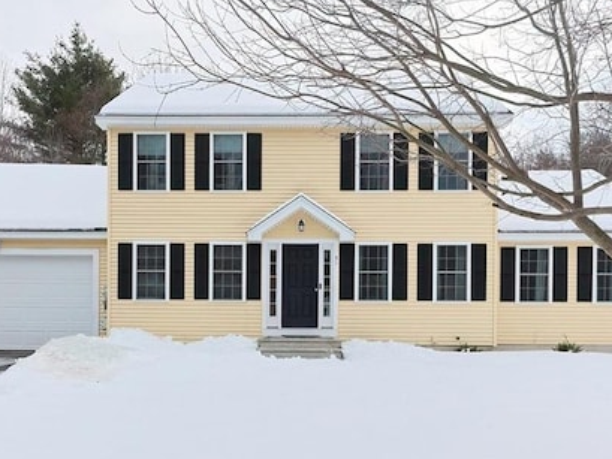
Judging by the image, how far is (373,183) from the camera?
13593mm

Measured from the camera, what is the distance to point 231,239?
1337 centimetres

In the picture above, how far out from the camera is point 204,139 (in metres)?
13.6

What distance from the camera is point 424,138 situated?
595cm

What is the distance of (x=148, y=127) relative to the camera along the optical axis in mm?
13454

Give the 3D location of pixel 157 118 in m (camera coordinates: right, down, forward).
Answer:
(-3.20, -2.37, 13.18)

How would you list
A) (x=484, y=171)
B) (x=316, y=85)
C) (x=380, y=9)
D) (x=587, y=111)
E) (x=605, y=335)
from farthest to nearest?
(x=605, y=335), (x=484, y=171), (x=587, y=111), (x=316, y=85), (x=380, y=9)

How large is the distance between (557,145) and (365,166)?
7279 mm

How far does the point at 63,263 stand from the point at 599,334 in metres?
12.6

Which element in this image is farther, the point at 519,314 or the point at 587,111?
the point at 519,314

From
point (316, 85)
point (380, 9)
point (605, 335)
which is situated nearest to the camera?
point (380, 9)

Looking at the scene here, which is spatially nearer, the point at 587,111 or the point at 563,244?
the point at 587,111

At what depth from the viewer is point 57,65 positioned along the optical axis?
83.5 feet

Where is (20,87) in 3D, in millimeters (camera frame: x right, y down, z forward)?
(-12176, -6026, 25989)

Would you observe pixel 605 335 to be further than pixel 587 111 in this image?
Yes

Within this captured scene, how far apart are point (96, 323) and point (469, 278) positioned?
8.67 meters

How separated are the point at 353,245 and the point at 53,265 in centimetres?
724

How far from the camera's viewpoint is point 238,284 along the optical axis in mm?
13274

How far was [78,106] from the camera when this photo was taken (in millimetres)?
24633

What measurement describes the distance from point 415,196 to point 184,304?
5.62 meters

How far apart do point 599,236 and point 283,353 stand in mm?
8183

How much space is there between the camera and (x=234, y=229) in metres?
13.4

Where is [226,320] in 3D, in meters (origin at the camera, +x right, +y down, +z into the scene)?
(-1.74, 2.01, 13.16)
